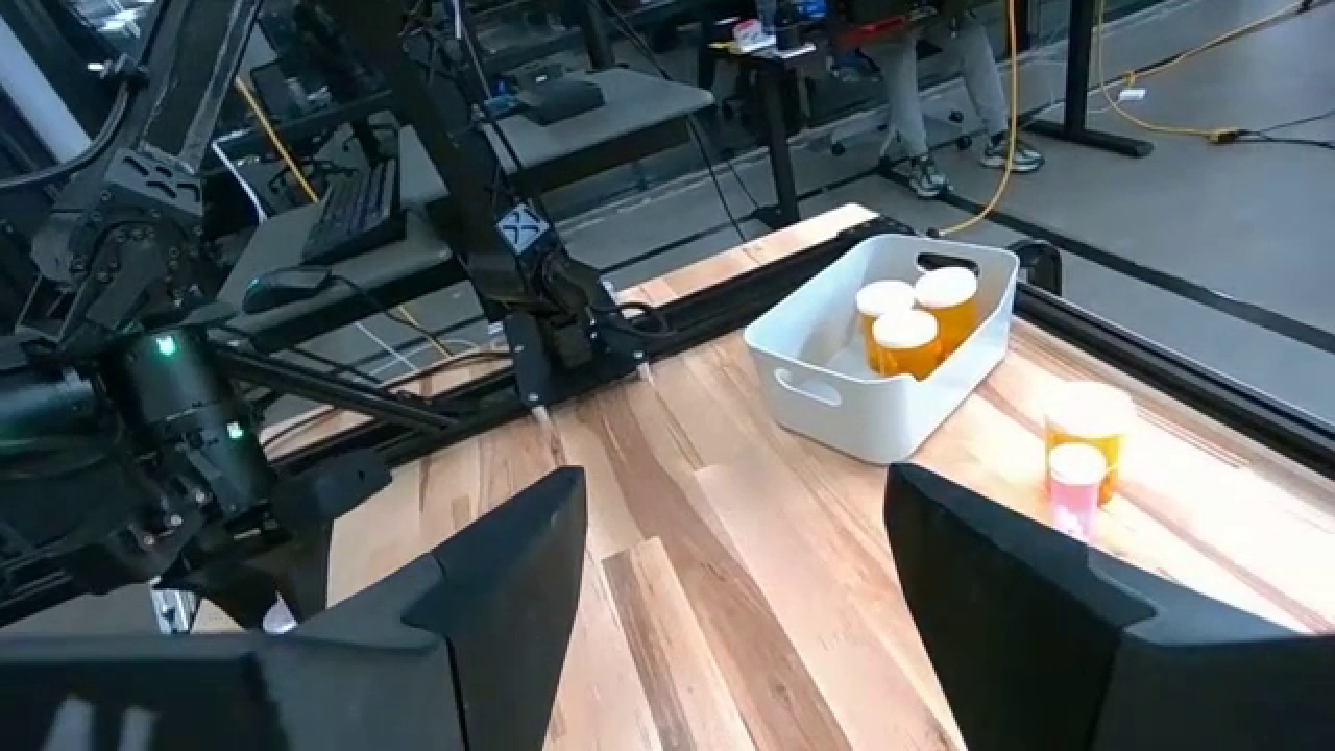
Prompt: I need to know whether the white bin at (x=868, y=414) is narrow enough for fingers that open to 30 cm. Is it? Return JSON.
Response: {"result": true}

Prompt: Image-space vertical direction needed to move the white cap at (x=948, y=284) onto the white bin at (x=868, y=414): up or down? Return JSON.
Response: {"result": "down"}

